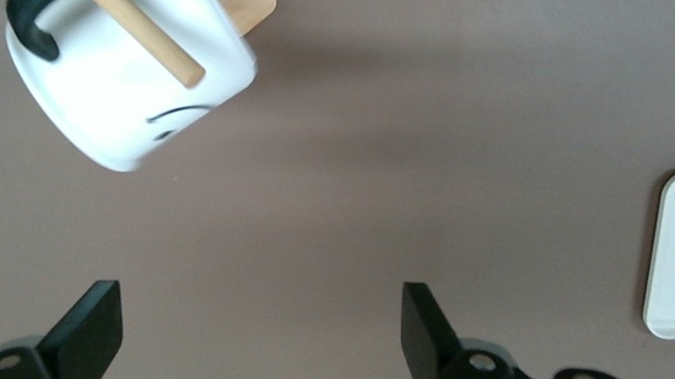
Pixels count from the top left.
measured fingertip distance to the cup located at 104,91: 113mm
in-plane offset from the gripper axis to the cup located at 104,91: left by 71mm and up by 74mm
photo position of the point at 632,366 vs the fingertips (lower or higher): lower
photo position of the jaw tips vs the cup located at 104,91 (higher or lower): lower
